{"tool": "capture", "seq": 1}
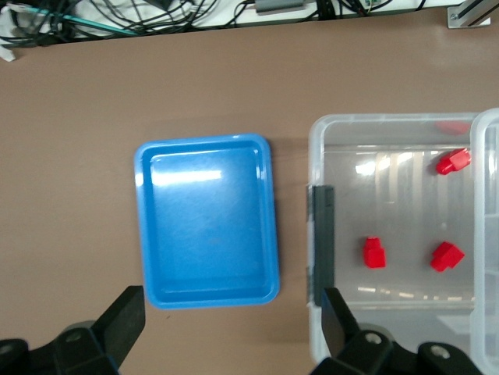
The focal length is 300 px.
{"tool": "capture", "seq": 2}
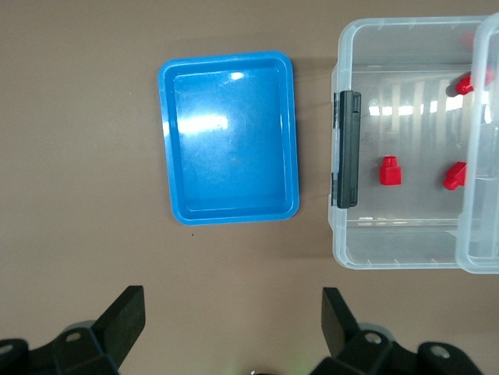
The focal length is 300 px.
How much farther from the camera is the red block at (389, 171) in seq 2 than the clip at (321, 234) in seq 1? 16.0 cm.
